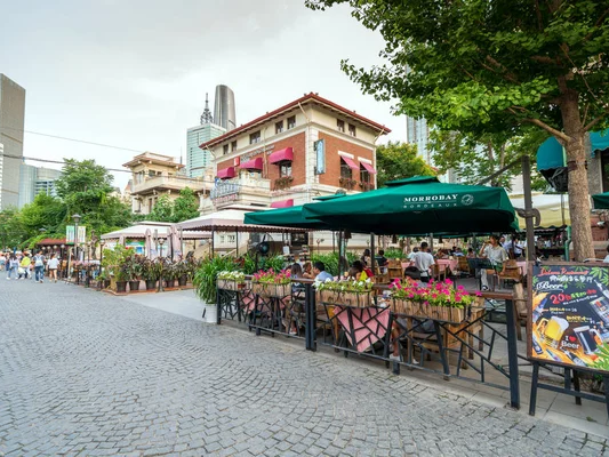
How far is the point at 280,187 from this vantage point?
24.1 metres

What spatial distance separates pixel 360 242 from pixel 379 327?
66.1ft

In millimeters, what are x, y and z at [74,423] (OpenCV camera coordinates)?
(-2254, 1915, 3280)

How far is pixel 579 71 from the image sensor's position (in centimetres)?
435

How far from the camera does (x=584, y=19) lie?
152 inches

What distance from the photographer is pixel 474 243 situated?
14384 mm

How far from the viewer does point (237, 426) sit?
3.13 m

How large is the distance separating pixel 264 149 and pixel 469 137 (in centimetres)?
2061

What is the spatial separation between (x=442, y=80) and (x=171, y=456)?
18.2 ft

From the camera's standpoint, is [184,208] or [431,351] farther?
[184,208]

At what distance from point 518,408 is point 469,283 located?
410 inches

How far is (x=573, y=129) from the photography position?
165 inches

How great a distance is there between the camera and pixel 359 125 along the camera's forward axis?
25.9 metres

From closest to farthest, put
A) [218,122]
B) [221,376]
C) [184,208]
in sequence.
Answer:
[221,376] → [184,208] → [218,122]

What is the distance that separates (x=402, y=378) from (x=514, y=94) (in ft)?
12.4

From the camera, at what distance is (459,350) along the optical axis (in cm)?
411

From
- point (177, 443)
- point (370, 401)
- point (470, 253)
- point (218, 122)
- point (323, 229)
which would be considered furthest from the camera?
point (218, 122)

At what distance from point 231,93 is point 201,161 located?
2239 cm

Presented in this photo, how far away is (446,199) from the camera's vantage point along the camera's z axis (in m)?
3.98

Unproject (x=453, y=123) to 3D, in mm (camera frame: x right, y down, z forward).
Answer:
(2031, -1428, 4369)

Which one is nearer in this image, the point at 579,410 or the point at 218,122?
the point at 579,410

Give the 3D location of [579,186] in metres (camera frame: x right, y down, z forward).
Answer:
(3.50, -0.53, 4.01)

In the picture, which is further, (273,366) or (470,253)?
(470,253)
